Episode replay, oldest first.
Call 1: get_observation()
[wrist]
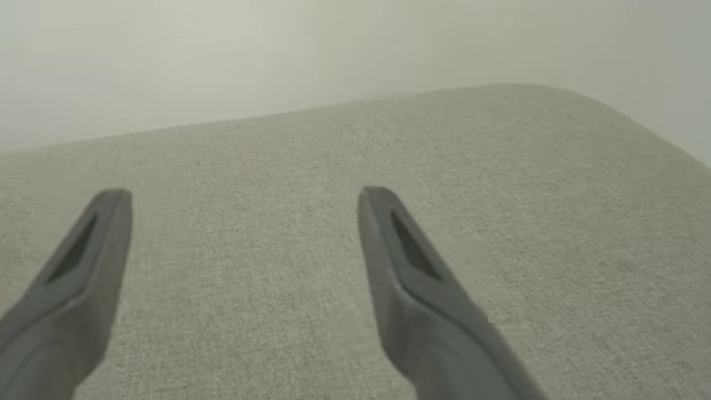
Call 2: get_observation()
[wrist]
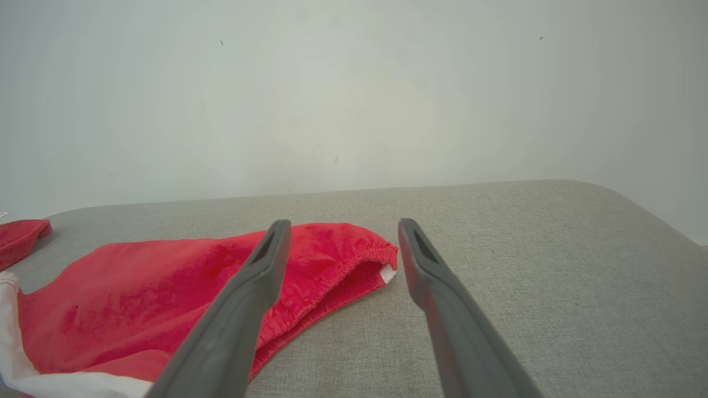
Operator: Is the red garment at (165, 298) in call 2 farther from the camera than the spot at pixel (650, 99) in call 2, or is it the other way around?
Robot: the spot at pixel (650, 99) in call 2
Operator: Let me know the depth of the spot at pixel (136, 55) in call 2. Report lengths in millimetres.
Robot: about 506 mm
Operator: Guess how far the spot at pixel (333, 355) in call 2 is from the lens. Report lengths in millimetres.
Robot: about 198 mm
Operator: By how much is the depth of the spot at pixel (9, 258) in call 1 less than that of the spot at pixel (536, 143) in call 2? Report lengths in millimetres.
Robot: 246 mm
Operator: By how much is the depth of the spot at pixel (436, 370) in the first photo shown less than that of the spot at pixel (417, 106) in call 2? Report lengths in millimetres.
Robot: 431 mm
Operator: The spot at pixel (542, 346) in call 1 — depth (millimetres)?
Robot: about 251 mm
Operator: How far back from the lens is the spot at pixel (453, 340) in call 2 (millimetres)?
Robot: about 63 mm
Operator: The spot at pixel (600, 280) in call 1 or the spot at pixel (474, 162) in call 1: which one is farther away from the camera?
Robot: the spot at pixel (474, 162) in call 1
